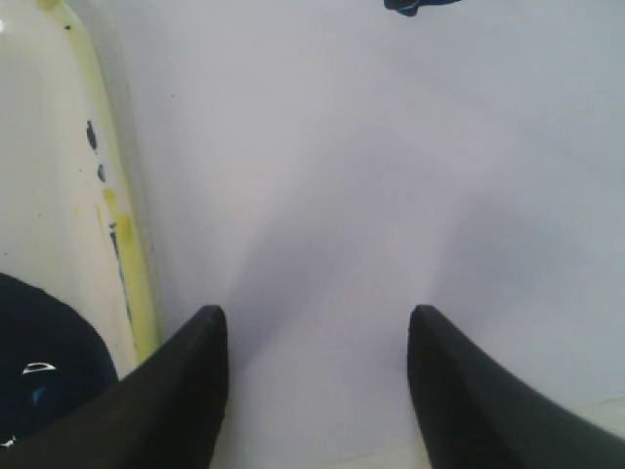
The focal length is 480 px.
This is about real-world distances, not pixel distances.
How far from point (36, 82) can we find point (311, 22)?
8.2 centimetres

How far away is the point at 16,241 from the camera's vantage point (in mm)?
133

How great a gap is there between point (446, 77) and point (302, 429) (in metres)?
0.108

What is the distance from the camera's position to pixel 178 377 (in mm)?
84

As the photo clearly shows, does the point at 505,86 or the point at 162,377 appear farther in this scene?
the point at 505,86

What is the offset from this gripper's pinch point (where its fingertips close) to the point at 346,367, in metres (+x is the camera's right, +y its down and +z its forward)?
(0.008, 0.010, 0.011)

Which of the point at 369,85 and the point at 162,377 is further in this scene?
the point at 369,85

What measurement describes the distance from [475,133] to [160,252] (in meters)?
0.097

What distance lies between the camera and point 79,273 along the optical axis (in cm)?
13.0

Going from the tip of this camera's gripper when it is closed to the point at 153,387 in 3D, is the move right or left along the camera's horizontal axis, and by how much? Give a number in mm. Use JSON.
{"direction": "left", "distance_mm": 28}

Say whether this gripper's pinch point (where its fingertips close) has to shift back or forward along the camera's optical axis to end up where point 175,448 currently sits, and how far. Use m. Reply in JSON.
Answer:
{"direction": "back", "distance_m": 0.039}

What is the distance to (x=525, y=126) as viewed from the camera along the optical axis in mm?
141

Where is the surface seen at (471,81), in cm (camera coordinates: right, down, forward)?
(4.8, -3.9, 14.4)

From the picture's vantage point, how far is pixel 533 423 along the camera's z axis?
70 mm

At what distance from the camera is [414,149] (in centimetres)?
14.0

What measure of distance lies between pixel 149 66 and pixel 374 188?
77 millimetres

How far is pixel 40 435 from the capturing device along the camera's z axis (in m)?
0.067

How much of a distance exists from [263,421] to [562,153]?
0.112 metres

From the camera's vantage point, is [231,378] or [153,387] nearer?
[153,387]

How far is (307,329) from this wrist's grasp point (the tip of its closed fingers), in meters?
0.013

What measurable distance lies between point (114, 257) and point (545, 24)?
0.141m

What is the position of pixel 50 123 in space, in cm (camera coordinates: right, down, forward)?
(-7.4, -2.5, 13.7)

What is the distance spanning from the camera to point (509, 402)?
76 millimetres

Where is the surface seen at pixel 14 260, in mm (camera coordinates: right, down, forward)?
(-80, 13, 132)

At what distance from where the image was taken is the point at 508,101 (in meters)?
0.143
